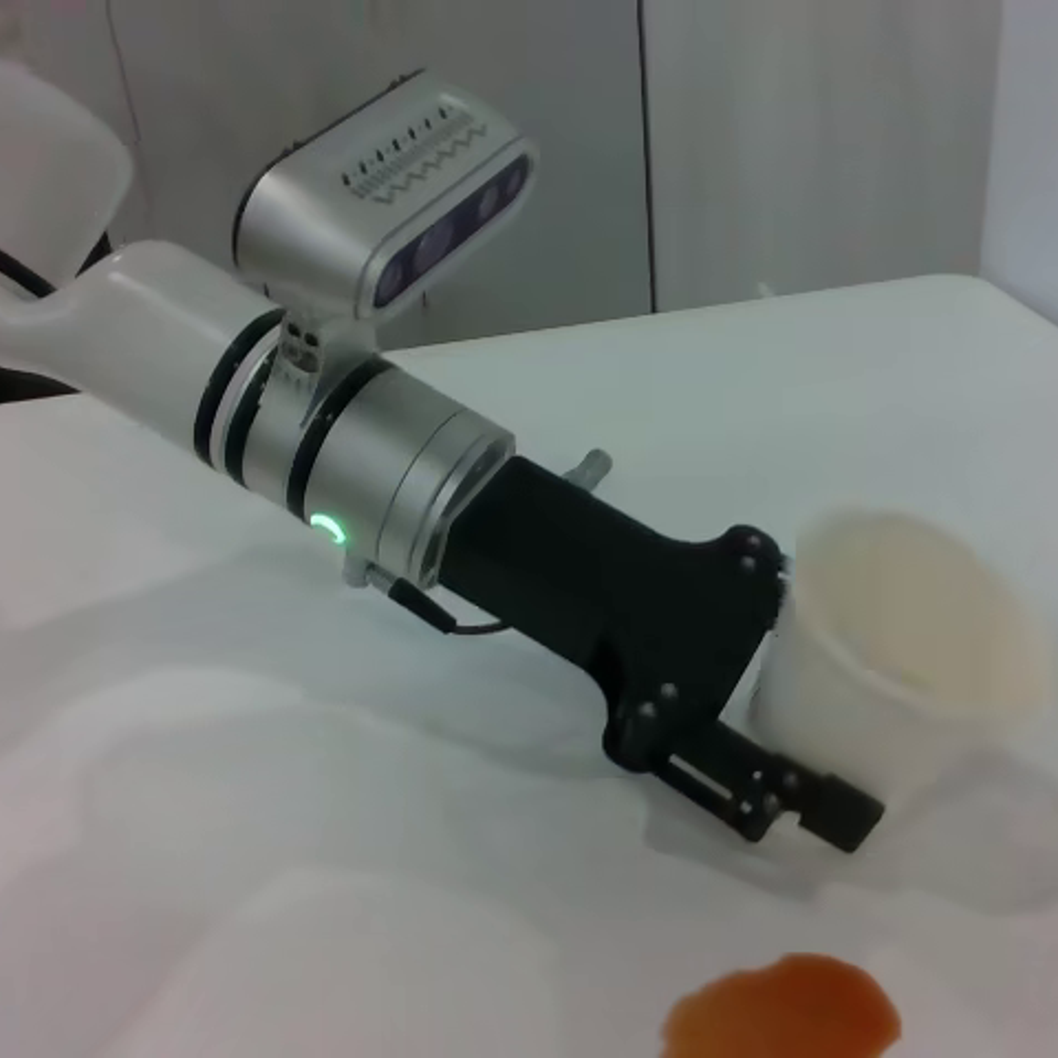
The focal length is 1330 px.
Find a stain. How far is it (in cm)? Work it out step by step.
Location: (812, 1003)
Edge pixels: (675, 1006), (891, 1006)
Apparent span = 891 − 675 = 216 px
Real span ≈ 5.9 cm
Distance = focal length × real span ÷ apparent span = 1330 × 5.9 ÷ 216 = 36.3 cm
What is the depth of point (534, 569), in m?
0.39
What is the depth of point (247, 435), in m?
0.39
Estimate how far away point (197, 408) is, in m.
0.39
